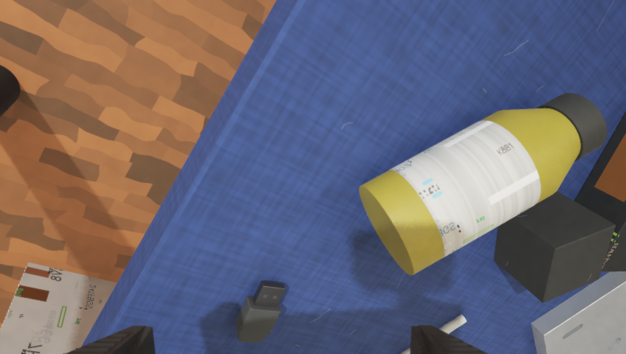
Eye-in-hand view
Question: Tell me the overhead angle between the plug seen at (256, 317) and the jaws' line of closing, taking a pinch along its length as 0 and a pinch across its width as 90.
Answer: roughly 64 deg

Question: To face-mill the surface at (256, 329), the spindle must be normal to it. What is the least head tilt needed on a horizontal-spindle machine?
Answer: roughly 90 deg

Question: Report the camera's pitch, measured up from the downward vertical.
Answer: roughly 34 deg

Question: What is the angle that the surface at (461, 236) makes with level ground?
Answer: roughly 6 deg

